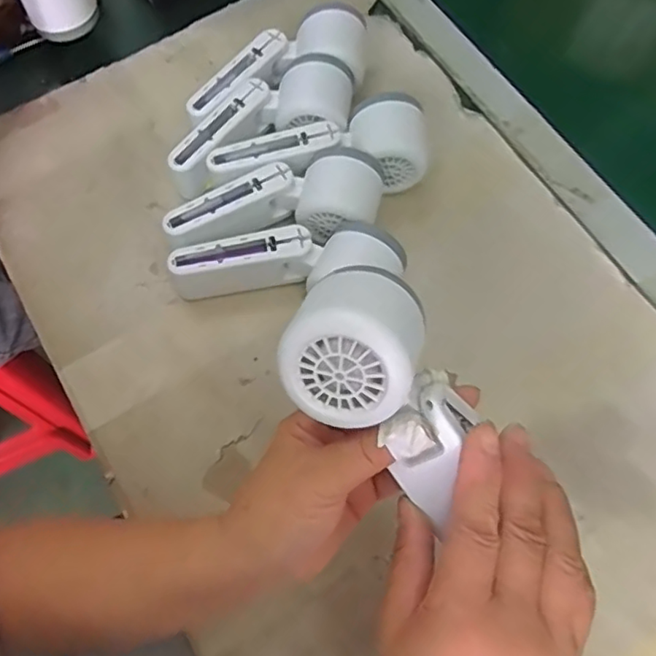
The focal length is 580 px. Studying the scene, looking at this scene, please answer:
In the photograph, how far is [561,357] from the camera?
43.7 cm

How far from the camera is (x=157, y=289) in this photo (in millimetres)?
449

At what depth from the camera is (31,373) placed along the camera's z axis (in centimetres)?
91.2

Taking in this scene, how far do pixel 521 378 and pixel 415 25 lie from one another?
33.8cm

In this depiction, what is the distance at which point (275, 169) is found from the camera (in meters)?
0.445

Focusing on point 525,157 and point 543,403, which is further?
point 525,157

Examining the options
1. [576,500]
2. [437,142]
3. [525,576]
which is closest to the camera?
[525,576]

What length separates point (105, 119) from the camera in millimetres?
512

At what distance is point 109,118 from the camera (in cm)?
51.2

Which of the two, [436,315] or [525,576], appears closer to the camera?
[525,576]

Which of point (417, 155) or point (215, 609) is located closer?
point (215, 609)

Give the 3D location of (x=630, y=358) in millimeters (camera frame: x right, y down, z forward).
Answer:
(211, 23, 433)

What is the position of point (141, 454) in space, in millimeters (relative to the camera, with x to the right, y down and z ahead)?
(-133, 91, 398)

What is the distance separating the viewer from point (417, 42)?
54.4 cm

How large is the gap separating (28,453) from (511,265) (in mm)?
844

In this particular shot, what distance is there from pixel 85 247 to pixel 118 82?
0.545 ft

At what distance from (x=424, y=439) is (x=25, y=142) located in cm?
45.1

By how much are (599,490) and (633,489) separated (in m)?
0.023

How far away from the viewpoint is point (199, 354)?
16.90 inches

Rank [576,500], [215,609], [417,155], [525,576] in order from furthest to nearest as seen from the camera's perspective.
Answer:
1. [417,155]
2. [576,500]
3. [215,609]
4. [525,576]

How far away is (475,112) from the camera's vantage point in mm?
515

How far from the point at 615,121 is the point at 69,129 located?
0.948 m

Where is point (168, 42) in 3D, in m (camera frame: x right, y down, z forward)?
(-0.148, -0.260, 0.543)
